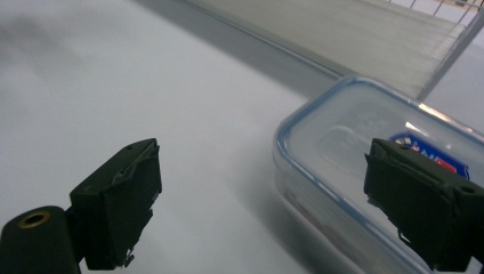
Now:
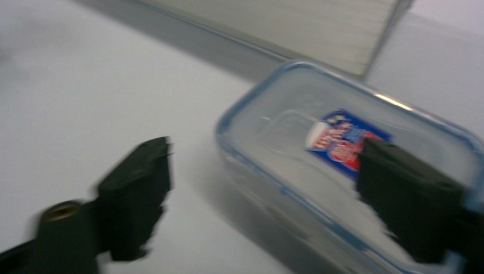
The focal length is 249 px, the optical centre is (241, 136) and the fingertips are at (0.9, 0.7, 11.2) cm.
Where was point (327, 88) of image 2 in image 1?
[391, 108]
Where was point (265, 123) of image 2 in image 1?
[325, 137]
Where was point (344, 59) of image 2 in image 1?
[399, 81]
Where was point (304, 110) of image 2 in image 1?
[366, 128]
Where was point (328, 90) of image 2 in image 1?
[392, 110]
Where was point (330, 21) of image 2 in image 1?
[383, 40]
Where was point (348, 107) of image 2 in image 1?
[415, 130]
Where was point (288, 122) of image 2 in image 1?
[349, 139]
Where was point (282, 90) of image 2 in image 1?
[343, 105]
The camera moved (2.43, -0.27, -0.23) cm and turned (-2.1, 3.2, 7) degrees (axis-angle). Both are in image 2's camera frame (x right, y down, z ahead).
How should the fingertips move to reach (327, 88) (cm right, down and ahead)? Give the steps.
In image 1: (391, 108)
Lens distortion: small
Without the rotation = (391, 108) rotated by (2.1, -3.2, -7) degrees = (369, 83)
Parallax in x = 369 − 327 = 42 px
Pixels from centre = 369 − 241 = 128 px
Depth = (focal length × move right − pixels from centre × move ahead) ÷ parallax = (249 × 2.43 − 128 × (-0.23)) ÷ 42 = (605.07 − (-29.44)) ÷ 42 = 634.51 ÷ 42 = 15.1 cm
Right of the camera = (x − centre x) × depth ÷ focal length = (327 − 241) × 15.1 ÷ 249 = 5.2 cm
Down from the camera = (y − centre y) × depth ÷ focal length = (88 − 136) × 15.1 ÷ 249 = -2.9 cm
Offset = (right, down, depth) − fingertips = (5.2, -2.9, 15.1) − (0.9, 0.7, 11.2) = (4.3, -3.6, 3.9) cm
Between the fingers? no
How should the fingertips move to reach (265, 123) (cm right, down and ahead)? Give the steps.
In image 1: (325, 137)
Lens distortion: small
Without the rotation = (325, 137) rotated by (2.1, -3.2, -7) degrees = (309, 119)
Parallax in x = 309 − 265 = 44 px
Pixels from centre = 309 − 241 = 68 px
Depth = (focal length × move right − pixels from centre × move ahead) ÷ parallax = (249 × 2.43 − 68 × (-0.23)) ÷ 44 = (605.07 − (-15.64)) ÷ 44 = 620.71 ÷ 44 = 14.1 cm
Right of the camera = (x − centre x) × depth ÷ focal length = (265 − 241) × 14.1 ÷ 249 = 1.4 cm
Down from the camera = (y − centre y) × depth ÷ focal length = (123 − 136) × 14.1 ÷ 249 = -0.7 cm
Offset = (right, down, depth) − fingertips = (1.4, -0.7, 14.1) − (0.9, 0.7, 11.2) = (0.5, -1.4, 2.9) cm
Between the fingers? no
